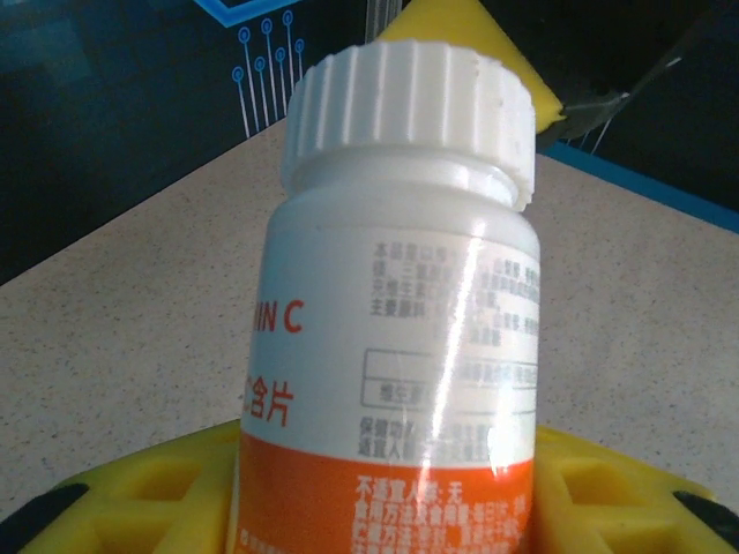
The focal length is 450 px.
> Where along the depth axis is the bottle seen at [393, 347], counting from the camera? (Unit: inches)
2.0in.
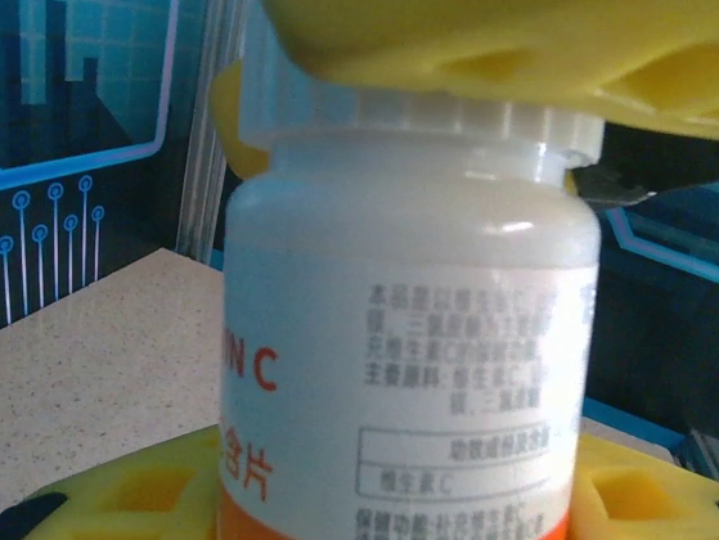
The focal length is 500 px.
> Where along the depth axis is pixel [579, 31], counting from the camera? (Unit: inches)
1.1in.
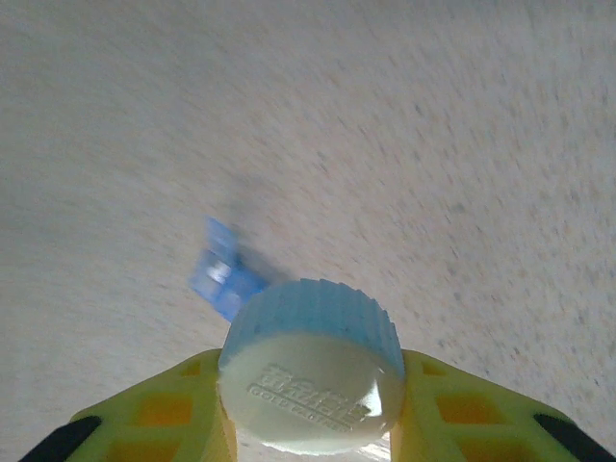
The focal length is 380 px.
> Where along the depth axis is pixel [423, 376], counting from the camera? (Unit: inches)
3.1in.
